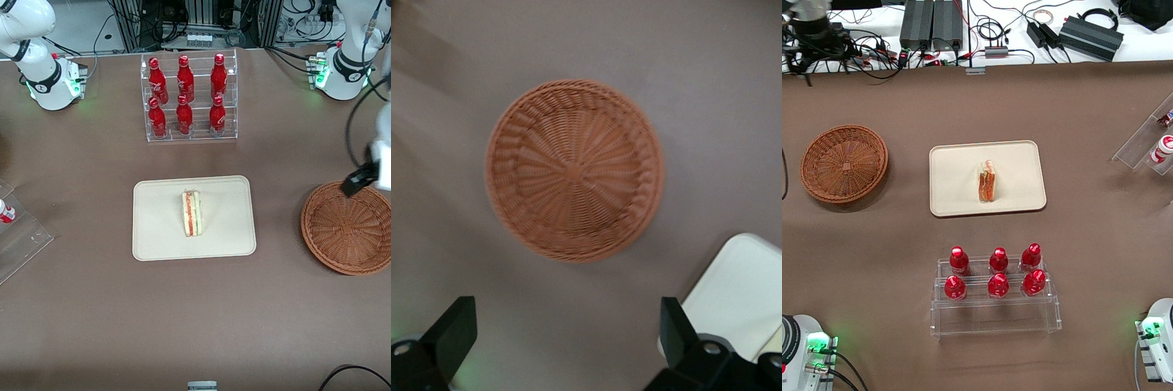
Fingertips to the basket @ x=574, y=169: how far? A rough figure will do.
around 40 centimetres

